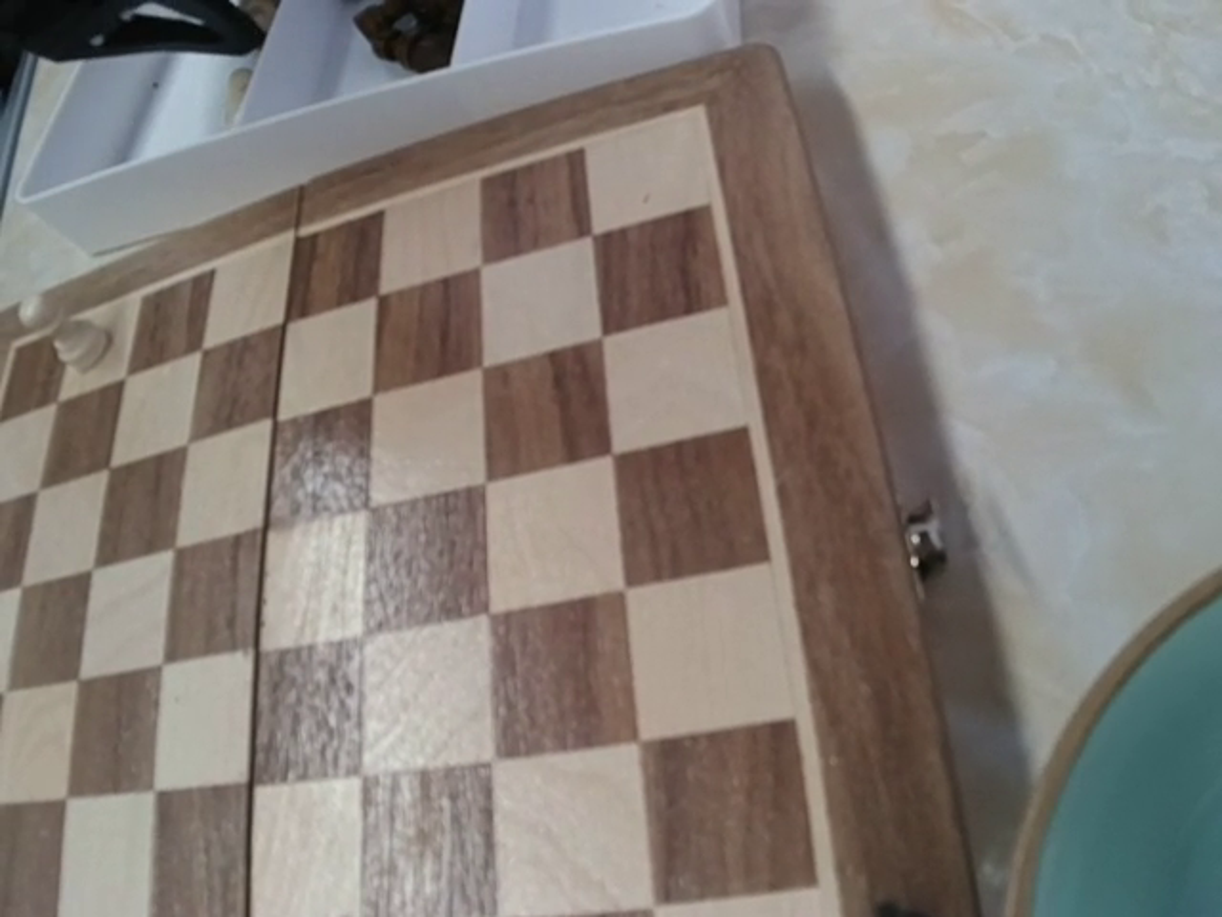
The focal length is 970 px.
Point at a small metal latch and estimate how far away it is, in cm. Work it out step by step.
Pixel: (923, 530)
Edges: (917, 507), (931, 574)
Size in pixels = √((931 − 917)² + (574 − 507)²) = 68 px
Physical size ≈ 1.4 cm
Depth = focal length × physical size ÷ size in pixels = 970 × 1.4 ÷ 68 = 20.0 cm
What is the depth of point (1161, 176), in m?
0.221
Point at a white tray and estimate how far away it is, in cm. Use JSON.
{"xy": [149, 104], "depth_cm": 38.5}
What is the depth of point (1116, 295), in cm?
21.2
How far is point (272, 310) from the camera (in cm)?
26.3
